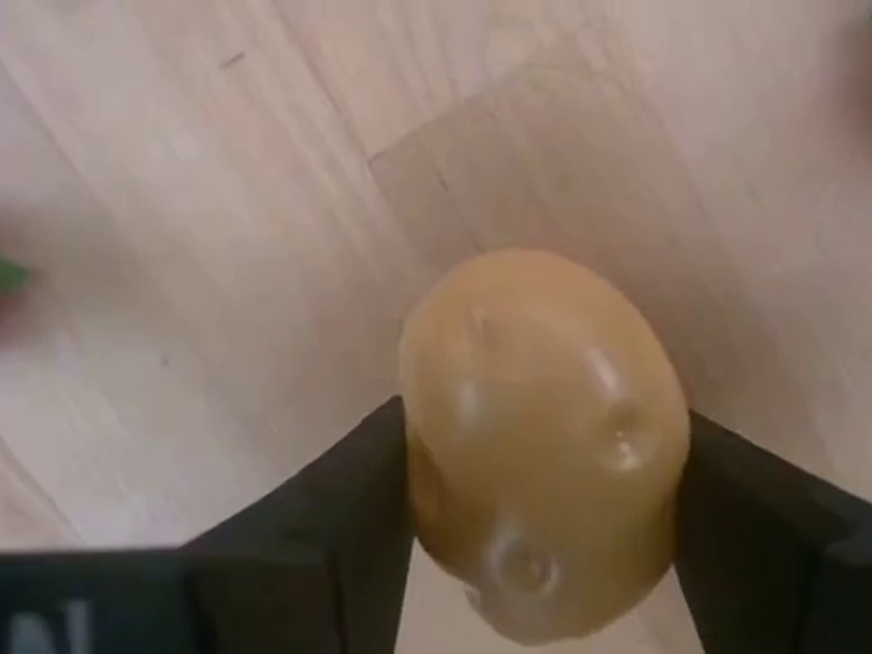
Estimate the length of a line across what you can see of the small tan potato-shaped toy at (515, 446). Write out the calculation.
Real span ≈ 4.0 cm
Endpoints: (408, 455), (689, 434)
Apparent span = √((689 − 408)² + (455 − 434)²) = 282 px
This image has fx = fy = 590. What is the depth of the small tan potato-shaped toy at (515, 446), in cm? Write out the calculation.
Distance from the camera = focal length × real span / apparent span = 590 × 4.0 / 282 = 8.4 cm
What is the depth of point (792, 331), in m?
0.11
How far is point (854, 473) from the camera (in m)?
0.11
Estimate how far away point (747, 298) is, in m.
0.10
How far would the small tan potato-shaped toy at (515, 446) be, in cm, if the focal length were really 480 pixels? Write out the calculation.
Distance from the camera = focal length × real span / apparent span = 480 × 4.0 / 282 = 6.8 cm
